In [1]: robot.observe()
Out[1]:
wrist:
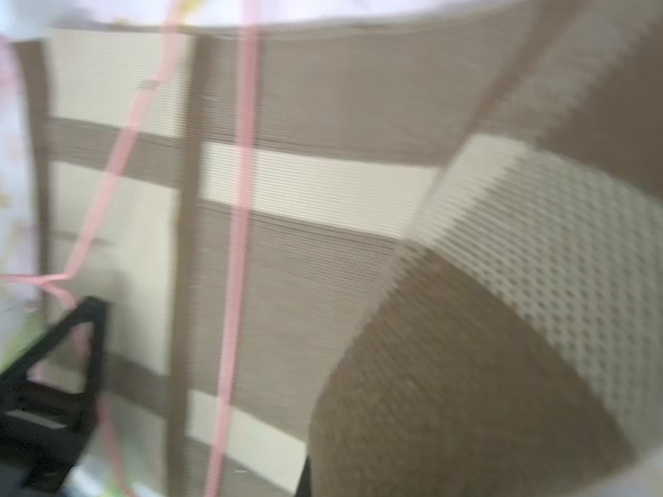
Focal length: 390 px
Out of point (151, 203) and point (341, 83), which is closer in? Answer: Point (341, 83) is closest.
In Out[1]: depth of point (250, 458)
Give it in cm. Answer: Approximately 24.6 cm.
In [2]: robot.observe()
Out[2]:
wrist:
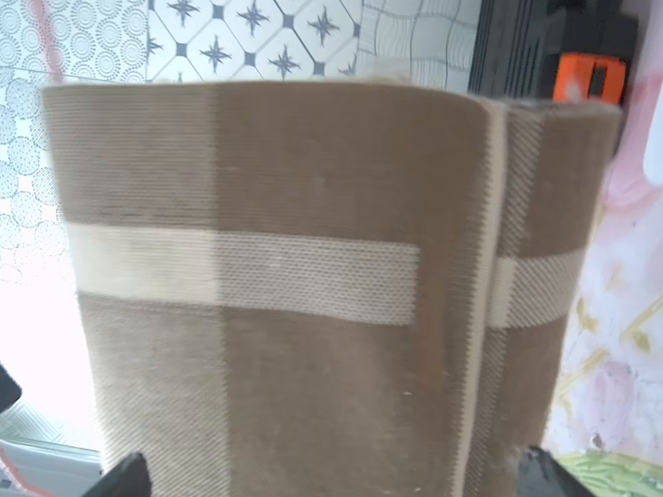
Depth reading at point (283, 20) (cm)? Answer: Maybe 60.7 cm.
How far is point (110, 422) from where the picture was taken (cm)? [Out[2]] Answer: Around 19.0 cm.
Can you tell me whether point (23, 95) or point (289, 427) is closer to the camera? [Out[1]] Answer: Point (289, 427) is nearer the lens.
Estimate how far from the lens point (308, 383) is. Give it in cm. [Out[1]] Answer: About 22.0 cm from the camera.
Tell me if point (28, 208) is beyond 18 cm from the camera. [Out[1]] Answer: Yep.
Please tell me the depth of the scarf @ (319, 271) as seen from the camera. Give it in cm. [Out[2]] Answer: It's about 15.2 cm away.
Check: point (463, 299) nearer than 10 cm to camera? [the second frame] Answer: Nope.
